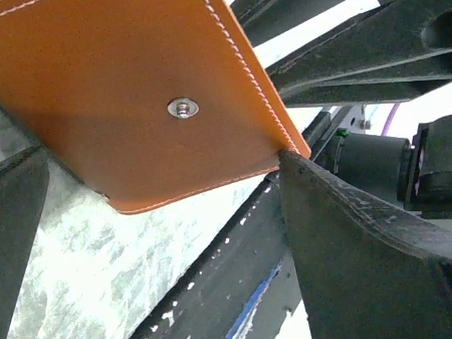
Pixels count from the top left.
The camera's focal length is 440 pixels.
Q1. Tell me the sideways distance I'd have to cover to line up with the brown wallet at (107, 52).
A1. 12 millimeters to the left

